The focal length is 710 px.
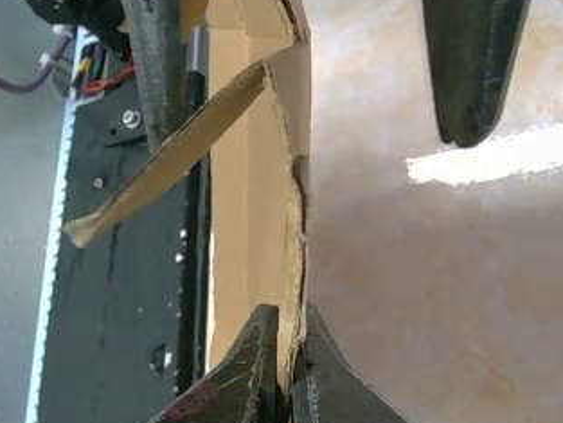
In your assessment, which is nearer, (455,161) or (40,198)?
(455,161)

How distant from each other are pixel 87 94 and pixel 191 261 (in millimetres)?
186

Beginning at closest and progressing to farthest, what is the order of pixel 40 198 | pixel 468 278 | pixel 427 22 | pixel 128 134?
pixel 427 22 → pixel 468 278 → pixel 128 134 → pixel 40 198

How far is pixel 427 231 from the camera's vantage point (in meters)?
0.389

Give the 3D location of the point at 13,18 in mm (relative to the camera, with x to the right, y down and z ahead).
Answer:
(-249, -179, 666)

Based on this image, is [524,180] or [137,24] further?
[524,180]

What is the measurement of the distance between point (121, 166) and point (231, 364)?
1.407ft

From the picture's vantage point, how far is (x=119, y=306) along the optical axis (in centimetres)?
48.0

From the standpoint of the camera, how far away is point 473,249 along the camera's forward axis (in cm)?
37.3

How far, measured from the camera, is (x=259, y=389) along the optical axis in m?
0.098

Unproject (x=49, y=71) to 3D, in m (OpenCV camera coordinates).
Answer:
(-0.197, -0.119, 0.607)

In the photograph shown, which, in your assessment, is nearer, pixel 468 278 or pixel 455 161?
pixel 468 278

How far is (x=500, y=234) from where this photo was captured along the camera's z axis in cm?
36.8

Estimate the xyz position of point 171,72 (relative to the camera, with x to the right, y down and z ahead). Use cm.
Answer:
(-1.6, -2.0, 10.2)

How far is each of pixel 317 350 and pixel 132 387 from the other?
365mm

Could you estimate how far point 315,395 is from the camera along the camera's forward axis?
0.312 ft

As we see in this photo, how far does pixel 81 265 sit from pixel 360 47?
247mm

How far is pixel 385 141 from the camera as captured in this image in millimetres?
422

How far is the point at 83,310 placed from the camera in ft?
1.623

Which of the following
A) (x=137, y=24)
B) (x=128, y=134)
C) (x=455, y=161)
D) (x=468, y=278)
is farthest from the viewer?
(x=128, y=134)

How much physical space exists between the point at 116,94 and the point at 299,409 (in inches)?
19.14

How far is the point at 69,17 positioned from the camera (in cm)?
48.5

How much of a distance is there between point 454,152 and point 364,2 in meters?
0.131
